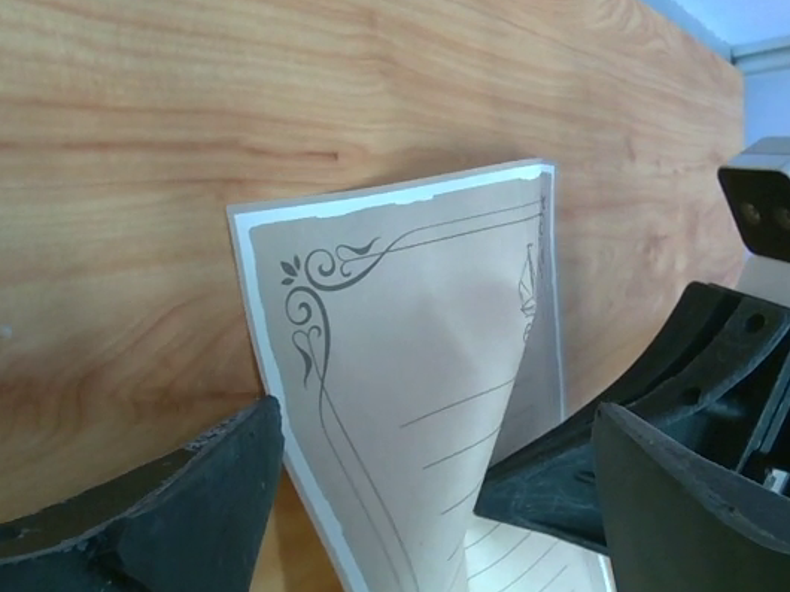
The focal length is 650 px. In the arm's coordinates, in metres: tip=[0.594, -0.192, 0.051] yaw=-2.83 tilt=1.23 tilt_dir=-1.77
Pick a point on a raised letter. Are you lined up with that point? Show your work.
Raised letter: at (425, 348)
Where the gripper would land if it went straight down: (339, 410)
Gap right in the picture ≈ 0.032 m
Gap up in the picture ≈ 0.017 m
Picture right, in the arm's axes = (cos(yaw), sin(yaw)) = (cos(-2.83), sin(-2.83)) = (-0.952, -0.307)
Picture up, in the arm's axes = (-sin(yaw), cos(yaw)) = (0.307, -0.952)
Move = gap right · picture right + gap up · picture up = 0.032 · (-0.952, -0.307) + 0.017 · (0.307, -0.952) = (-0.025, -0.026) m
Target = tip + move = (0.594, -0.192) + (-0.025, -0.026) = (0.569, -0.218) m
Length of the move = √((-0.025)² + (-0.026)²) = 0.036 m
Lined up (within 0.02 m)? 0.036 ≥ 0.02, so no
